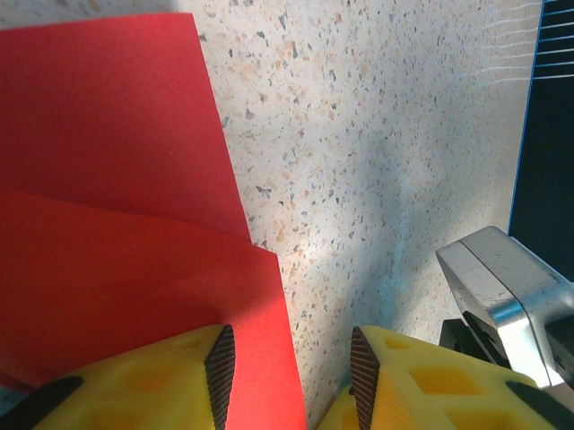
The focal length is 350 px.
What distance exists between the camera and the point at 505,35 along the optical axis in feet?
1.064

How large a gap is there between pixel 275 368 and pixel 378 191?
9.2 centimetres

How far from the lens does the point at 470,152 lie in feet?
0.947

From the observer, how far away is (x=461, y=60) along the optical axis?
234 millimetres

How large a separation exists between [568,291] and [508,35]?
1.083ft

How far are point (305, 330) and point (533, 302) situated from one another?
0.075m

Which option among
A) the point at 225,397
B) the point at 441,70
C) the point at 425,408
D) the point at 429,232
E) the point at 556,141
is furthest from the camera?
the point at 556,141

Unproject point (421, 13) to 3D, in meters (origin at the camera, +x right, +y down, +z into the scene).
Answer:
(0.067, -0.100, 0.172)

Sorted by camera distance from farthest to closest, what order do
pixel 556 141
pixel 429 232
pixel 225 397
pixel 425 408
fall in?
1. pixel 556 141
2. pixel 429 232
3. pixel 225 397
4. pixel 425 408

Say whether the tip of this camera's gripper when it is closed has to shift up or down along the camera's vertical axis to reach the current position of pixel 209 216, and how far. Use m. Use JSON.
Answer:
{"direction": "up", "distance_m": 0.034}

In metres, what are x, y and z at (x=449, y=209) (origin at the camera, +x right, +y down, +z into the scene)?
(0.124, -0.004, 0.264)

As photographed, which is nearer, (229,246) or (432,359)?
(432,359)

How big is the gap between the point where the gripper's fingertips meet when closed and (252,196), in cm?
4.2

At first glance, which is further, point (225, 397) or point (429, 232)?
point (429, 232)

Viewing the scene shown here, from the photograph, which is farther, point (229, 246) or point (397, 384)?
point (229, 246)

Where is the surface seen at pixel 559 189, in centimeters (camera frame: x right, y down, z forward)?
(43.4, -4.0, 55.0)

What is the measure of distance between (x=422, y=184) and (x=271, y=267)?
139mm

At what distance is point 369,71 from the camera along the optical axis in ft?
0.465

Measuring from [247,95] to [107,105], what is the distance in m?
0.039

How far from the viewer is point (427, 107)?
19.8cm

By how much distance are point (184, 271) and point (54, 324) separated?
27 millimetres

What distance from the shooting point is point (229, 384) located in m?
0.090

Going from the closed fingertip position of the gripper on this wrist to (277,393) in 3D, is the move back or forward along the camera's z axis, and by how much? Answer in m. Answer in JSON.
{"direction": "forward", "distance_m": 0.028}

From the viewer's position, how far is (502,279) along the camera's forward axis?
4.34 inches

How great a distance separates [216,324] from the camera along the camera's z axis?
0.089 meters

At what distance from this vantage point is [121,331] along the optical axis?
7.2cm

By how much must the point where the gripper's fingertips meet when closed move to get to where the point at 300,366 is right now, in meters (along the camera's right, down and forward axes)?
(0.004, 0.025, 0.042)
